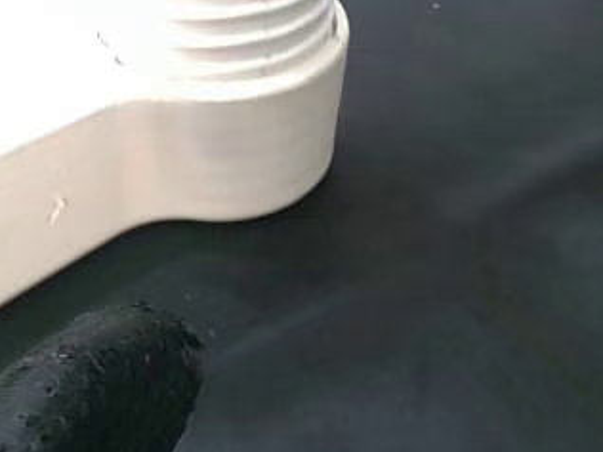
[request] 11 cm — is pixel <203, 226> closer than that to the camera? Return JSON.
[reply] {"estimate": false}
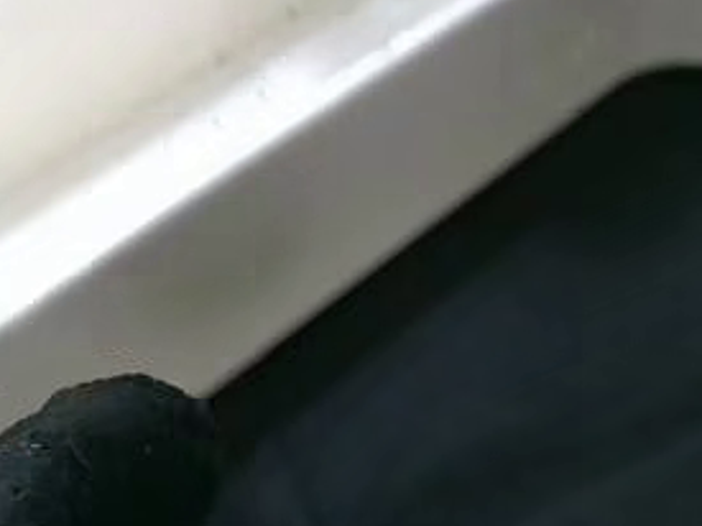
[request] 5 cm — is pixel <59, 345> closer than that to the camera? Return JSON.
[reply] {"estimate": false}
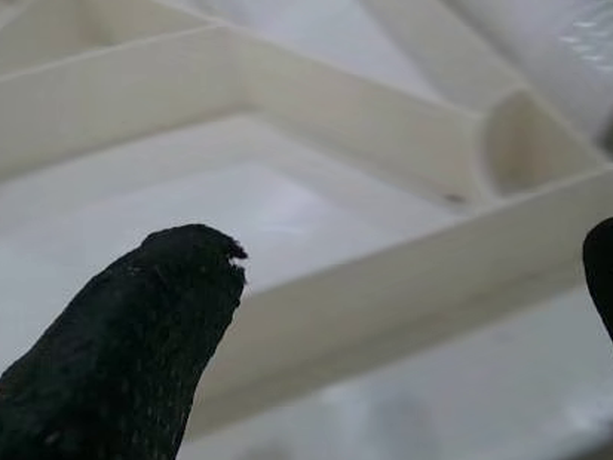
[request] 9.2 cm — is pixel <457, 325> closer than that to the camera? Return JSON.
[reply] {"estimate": false}
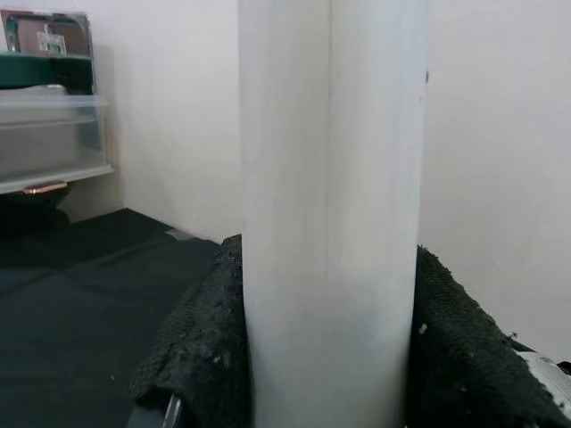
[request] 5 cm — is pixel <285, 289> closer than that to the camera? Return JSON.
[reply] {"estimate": false}
